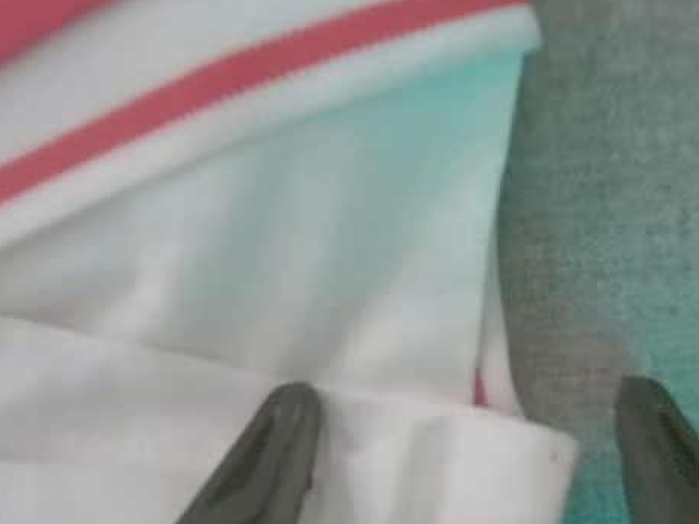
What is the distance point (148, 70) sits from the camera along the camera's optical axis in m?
0.10

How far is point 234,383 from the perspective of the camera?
0.341ft

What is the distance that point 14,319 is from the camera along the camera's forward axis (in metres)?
0.11

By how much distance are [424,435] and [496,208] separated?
0.03m

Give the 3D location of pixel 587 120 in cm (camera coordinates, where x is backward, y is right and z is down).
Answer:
(-10.2, 3.3, -2.0)

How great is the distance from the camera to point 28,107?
104 mm

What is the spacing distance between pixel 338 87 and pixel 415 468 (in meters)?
0.05

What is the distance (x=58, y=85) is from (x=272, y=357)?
44mm

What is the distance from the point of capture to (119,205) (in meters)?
0.10

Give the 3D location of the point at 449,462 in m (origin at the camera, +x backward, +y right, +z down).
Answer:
(-0.095, 0.013, 0.026)

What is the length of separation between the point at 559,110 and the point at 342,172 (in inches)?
1.25

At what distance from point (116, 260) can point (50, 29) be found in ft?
0.10

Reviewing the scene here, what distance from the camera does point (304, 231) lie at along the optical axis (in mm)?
100

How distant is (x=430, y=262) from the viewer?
100 millimetres

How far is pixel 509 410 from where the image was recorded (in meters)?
0.10

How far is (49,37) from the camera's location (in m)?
0.10

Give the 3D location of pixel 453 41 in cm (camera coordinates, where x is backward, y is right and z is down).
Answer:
(-9.0, 1.2, -2.6)

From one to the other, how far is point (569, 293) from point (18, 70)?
0.08 metres
